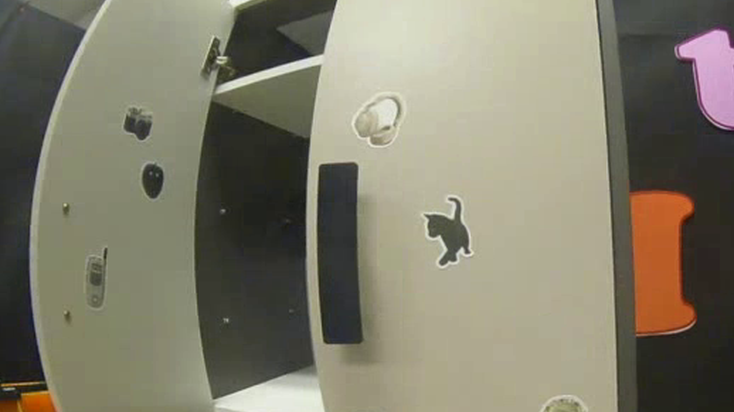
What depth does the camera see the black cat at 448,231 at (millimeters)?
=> It's roughly 375 millimeters from the lens.
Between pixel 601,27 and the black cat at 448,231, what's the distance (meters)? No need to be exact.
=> Straight line: 0.27 meters.
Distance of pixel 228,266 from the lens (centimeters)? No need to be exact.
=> Approximately 60 centimeters.
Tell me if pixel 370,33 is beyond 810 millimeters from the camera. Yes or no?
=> No
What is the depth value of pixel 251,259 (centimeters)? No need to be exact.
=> It's about 66 centimeters away.
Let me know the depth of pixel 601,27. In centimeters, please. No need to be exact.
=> About 37 centimeters from the camera.
